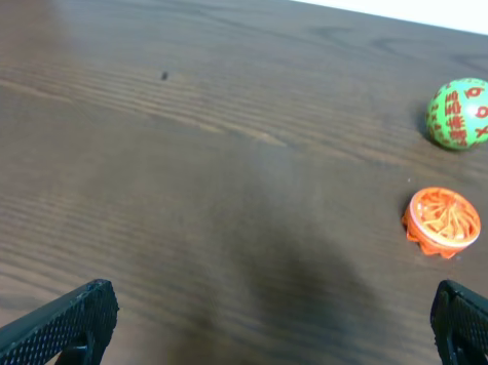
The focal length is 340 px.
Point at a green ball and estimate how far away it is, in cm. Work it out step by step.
Location: (465, 110)
Edges: (452, 81), (477, 144)
Span in the image = sqrt((477 - 452)^2 + (144 - 81)^2) = 68 px
Real span ≈ 6.2 cm
Distance = focal length * real span / span in the image = 340 * 6.2 / 68 = 31.0 cm
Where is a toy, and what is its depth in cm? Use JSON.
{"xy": [441, 220], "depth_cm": 24.5}
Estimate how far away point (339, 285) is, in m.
0.230
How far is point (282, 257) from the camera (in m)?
0.240
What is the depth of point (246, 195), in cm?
27.4
